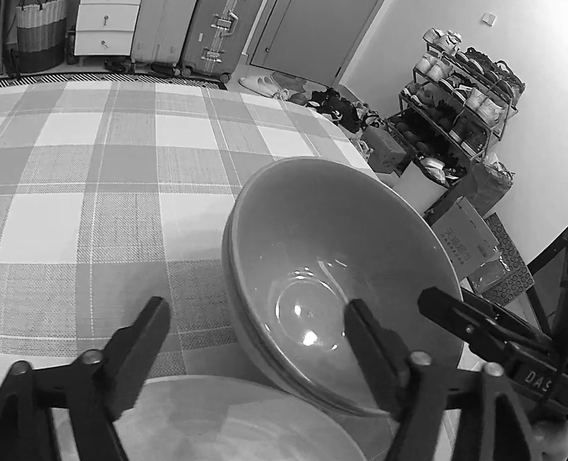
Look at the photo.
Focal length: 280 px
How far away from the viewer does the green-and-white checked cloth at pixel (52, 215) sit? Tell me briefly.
Around 21.6 centimetres.

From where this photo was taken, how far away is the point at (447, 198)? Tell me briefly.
164.6 centimetres, roughly.

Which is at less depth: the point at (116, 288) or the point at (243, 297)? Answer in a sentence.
That would be the point at (243, 297).

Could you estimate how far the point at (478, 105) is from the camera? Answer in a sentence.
The depth is 138.7 centimetres.

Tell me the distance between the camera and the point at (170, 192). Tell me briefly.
Somewhere near 31.0 centimetres.

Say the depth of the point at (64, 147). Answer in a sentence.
It's 27.3 centimetres away.

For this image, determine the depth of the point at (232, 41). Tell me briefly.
Maybe 164.5 centimetres.

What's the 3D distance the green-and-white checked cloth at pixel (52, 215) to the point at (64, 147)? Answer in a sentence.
My estimate is 12.4 centimetres.

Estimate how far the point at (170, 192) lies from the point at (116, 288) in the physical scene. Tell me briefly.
Straight line: 14.1 centimetres.

